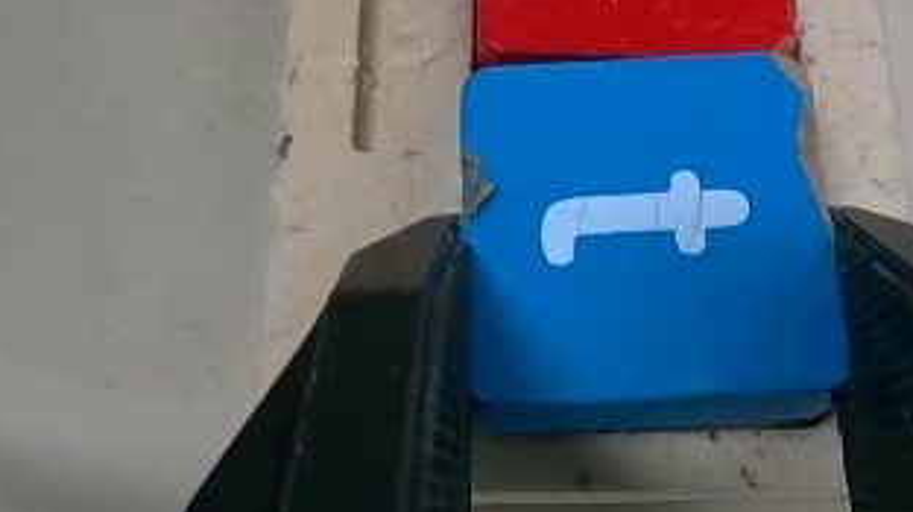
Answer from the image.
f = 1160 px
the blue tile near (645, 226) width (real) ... 3cm
